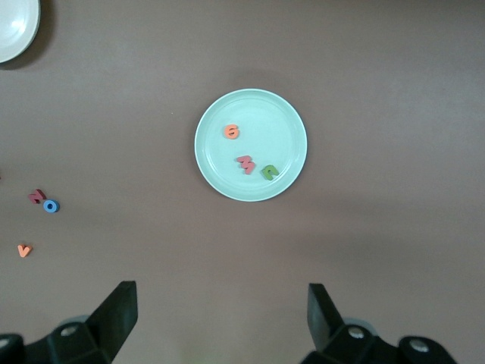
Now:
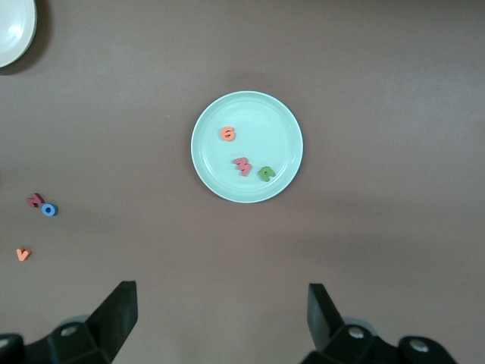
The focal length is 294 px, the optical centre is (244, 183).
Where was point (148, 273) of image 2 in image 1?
[149, 271]
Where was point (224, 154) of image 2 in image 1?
[228, 152]
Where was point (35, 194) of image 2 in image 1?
[37, 190]
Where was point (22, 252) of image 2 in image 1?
[23, 248]
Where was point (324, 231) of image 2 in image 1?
[327, 231]
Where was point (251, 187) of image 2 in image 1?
[255, 186]
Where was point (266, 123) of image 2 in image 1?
[270, 121]
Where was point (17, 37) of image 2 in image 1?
[20, 32]
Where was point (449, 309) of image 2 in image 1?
[451, 309]
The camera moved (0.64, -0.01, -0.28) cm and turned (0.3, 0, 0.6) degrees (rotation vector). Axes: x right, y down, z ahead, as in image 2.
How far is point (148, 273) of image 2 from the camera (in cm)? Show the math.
In image 1: (149, 271)
Lens distortion: small
Corrected for the turn = (149, 271) rotated by (-0.3, 0, -0.6) degrees = (150, 274)
Shift in x = 150 − 148 = 2 px, too small to triangulate
Estimated depth ≈ 59.6 cm
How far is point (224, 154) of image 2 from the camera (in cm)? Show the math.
In image 1: (228, 152)
Lens distortion: small
Corrected for the turn = (228, 152) rotated by (-0.3, 0, -0.6) degrees = (228, 154)
Shift in x = 228 − 224 = 4 px, too small to triangulate
Estimated depth ≈ 54.1 cm
